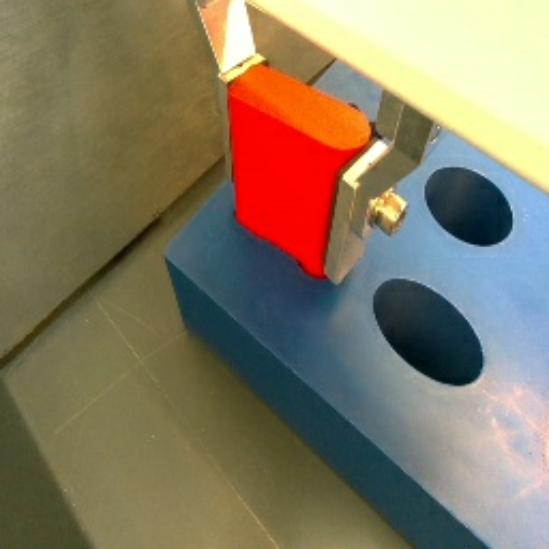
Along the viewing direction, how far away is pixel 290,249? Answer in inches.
5.7 inches
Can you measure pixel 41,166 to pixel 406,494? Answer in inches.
8.5 inches
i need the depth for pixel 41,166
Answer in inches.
7.4 inches
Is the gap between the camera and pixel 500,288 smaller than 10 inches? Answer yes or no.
yes
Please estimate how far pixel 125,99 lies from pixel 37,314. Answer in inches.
4.3 inches
